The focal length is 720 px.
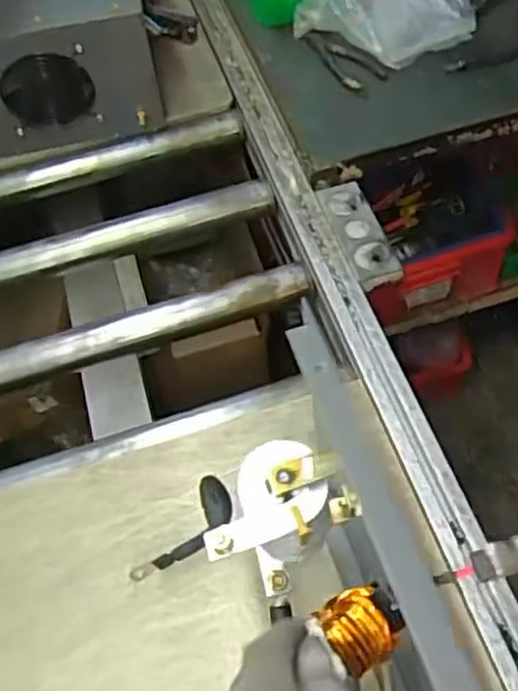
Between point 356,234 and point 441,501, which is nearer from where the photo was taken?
point 441,501

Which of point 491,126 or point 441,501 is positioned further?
point 491,126

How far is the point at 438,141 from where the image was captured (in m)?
0.920

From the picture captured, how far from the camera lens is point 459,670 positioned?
1.163ft

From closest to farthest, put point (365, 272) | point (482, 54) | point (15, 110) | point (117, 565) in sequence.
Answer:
1. point (117, 565)
2. point (365, 272)
3. point (15, 110)
4. point (482, 54)

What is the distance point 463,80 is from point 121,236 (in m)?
0.515

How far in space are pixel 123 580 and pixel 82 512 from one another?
0.077 m

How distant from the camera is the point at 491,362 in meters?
1.562

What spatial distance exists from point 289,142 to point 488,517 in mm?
788

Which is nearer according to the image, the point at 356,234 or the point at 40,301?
the point at 356,234

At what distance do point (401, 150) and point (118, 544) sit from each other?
58.3cm

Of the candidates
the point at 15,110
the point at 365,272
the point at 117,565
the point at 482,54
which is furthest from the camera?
the point at 482,54

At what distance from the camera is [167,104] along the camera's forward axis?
969mm

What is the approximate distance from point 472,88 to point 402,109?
107 millimetres

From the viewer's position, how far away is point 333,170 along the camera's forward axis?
89.0cm

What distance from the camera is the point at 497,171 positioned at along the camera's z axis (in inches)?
50.31

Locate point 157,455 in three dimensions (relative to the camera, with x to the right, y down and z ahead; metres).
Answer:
(-0.099, 0.107, 0.715)

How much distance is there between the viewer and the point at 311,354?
45.2 cm

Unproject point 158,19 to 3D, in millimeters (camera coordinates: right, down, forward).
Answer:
(-125, -405, 892)

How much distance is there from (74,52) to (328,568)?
648 millimetres

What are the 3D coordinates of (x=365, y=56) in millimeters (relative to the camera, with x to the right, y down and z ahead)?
(148, -402, 992)

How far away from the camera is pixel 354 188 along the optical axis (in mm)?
897

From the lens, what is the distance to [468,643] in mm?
603
